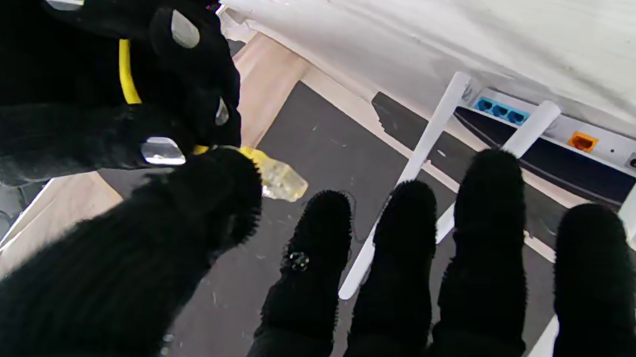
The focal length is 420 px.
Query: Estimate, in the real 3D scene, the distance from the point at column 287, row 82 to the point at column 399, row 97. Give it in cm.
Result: 26.2 cm
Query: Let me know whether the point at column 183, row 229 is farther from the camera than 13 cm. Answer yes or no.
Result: No
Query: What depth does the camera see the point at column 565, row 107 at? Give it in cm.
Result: 27.3 cm
